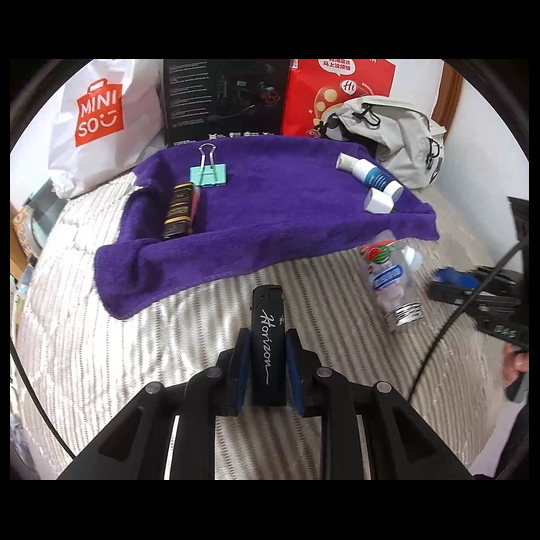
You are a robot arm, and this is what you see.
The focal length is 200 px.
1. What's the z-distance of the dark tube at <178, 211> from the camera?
149 millimeters
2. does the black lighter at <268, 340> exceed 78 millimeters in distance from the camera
Yep
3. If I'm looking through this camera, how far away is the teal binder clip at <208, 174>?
199 millimeters
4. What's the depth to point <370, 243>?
150 millimeters
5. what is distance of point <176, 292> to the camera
139 millimeters
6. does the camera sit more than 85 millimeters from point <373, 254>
Yep
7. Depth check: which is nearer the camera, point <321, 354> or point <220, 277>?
Point <321, 354>
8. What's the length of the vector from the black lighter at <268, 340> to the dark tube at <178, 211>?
125 millimeters
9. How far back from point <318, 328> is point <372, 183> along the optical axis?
90 millimeters
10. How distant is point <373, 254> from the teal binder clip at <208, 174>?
193 millimeters
